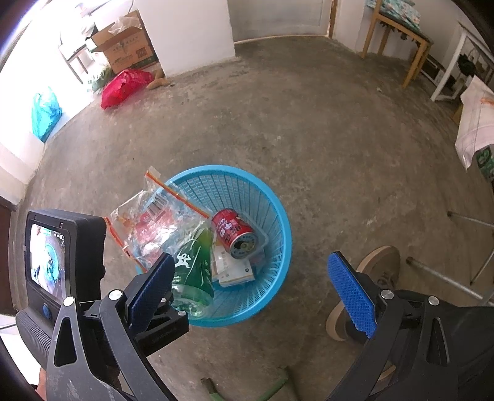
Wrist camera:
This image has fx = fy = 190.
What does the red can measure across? Approximately 1.9 inches.
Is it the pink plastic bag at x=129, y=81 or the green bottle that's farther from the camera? The pink plastic bag.
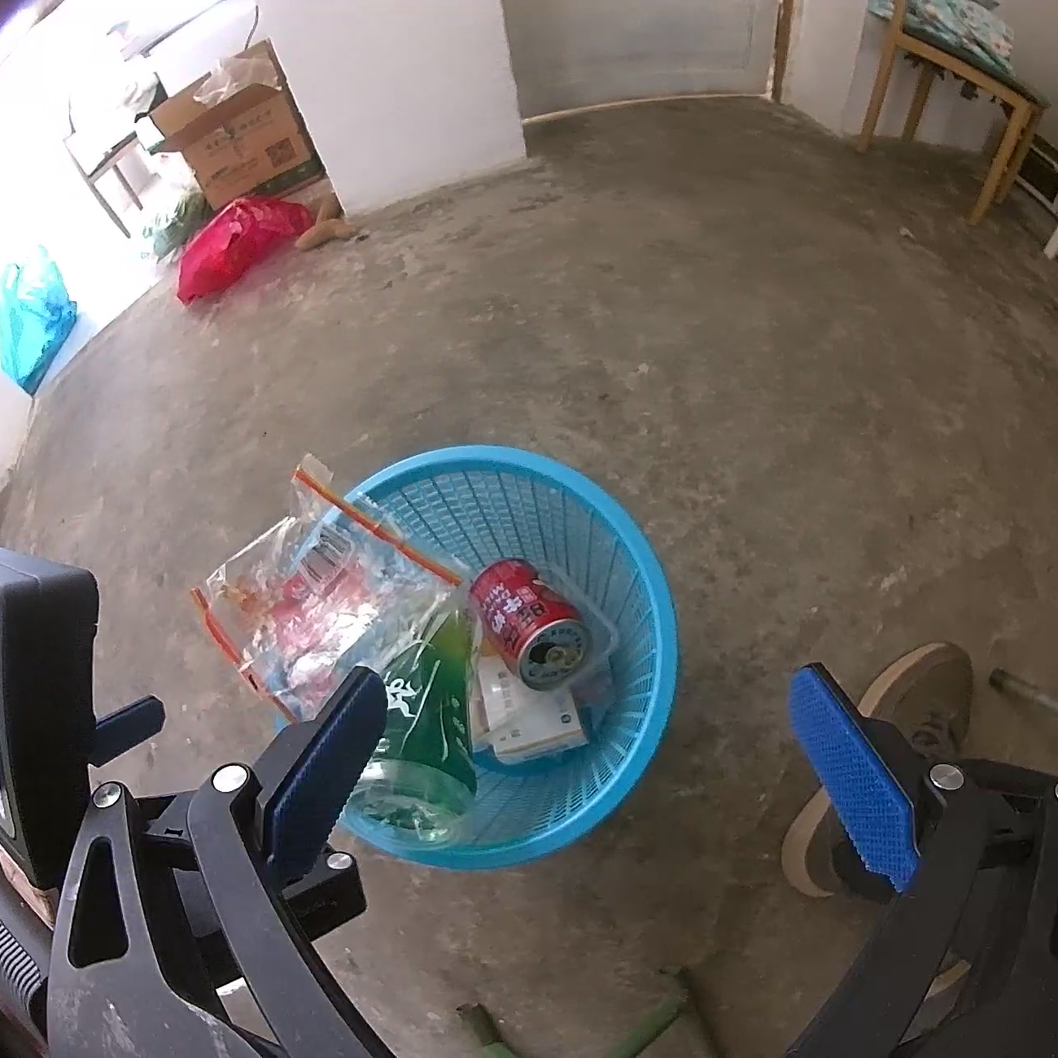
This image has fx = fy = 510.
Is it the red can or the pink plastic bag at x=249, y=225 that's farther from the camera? The pink plastic bag.
